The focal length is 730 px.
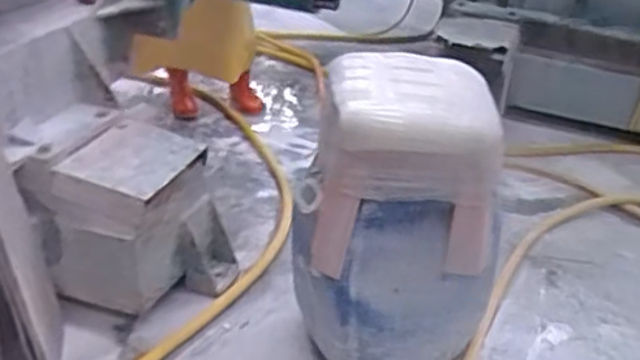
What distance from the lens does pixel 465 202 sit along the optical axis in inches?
53.65

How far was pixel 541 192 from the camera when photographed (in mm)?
2371

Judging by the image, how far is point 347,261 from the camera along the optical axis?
4.554ft

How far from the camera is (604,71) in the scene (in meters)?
2.676

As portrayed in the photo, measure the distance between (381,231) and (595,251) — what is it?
94.9 cm

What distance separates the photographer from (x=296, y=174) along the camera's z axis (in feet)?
8.278

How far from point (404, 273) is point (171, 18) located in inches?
35.35

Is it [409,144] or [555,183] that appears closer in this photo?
[409,144]

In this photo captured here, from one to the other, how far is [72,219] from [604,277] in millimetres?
1354

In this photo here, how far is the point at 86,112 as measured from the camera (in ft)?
5.834

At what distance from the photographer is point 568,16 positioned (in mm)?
2633

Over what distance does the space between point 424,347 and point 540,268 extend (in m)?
0.600

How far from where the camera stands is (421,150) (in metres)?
1.318

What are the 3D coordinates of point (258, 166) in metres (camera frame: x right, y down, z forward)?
(-0.199, -0.047, 2.468)

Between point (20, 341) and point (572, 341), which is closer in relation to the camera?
point (20, 341)

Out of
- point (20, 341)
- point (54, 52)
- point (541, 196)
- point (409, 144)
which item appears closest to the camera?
point (409, 144)

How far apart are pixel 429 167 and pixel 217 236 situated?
29.14 inches

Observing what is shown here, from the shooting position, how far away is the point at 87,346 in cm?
172.0

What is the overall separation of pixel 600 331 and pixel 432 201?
0.703 meters

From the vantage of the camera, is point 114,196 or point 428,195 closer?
point 428,195

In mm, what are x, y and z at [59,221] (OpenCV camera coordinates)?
(-576, 89, 1712)

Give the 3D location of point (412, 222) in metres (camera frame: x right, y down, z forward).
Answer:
(0.178, 0.081, 1.392)

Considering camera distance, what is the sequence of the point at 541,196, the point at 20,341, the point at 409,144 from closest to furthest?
the point at 409,144 → the point at 20,341 → the point at 541,196
